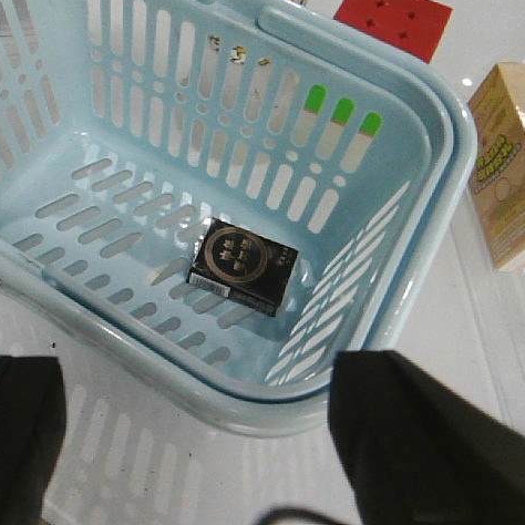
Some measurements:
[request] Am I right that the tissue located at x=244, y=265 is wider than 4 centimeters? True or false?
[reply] True.
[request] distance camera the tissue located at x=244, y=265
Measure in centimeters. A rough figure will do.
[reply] About 41 centimeters.
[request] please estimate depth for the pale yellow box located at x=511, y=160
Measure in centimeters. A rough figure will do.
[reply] About 44 centimeters.
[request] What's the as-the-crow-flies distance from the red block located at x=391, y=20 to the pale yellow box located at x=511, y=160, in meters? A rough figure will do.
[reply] About 0.15 meters.
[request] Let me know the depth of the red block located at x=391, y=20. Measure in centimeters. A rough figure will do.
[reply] About 47 centimeters.
